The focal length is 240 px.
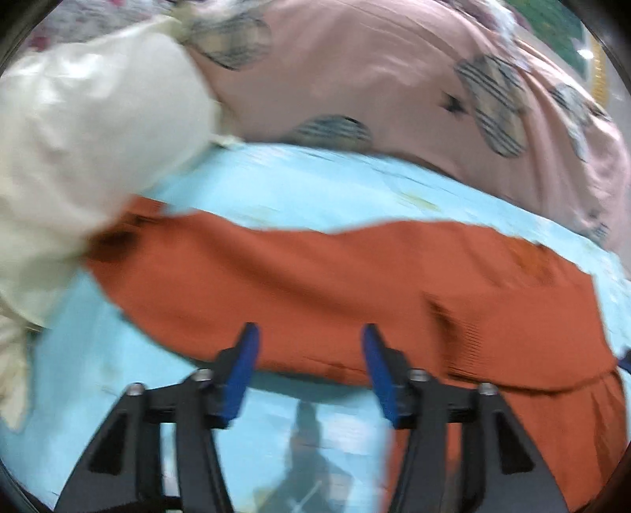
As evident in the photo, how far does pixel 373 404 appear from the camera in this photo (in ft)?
0.488

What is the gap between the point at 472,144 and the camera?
1.056 ft

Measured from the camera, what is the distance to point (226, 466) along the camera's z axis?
0.107 meters

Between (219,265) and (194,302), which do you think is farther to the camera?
(219,265)

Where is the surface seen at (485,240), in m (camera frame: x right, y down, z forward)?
(0.235, -0.035, 0.267)

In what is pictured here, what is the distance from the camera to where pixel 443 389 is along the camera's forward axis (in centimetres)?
6.8

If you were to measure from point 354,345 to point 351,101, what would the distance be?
1.191ft

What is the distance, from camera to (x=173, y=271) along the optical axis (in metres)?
0.201

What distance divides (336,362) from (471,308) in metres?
0.130

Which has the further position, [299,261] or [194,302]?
[299,261]

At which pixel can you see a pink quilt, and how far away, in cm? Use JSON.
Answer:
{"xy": [374, 67], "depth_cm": 27.6}

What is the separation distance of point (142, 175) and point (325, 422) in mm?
344

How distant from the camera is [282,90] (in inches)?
13.01

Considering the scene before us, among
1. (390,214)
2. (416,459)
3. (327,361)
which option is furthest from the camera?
(390,214)

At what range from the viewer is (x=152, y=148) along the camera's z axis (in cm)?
25.1

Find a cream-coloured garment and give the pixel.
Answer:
(87, 150)

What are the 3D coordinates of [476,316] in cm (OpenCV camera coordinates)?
(14.0, 4.3, 16.9)

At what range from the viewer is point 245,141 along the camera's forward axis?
40.7cm

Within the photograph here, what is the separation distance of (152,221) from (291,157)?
231 mm
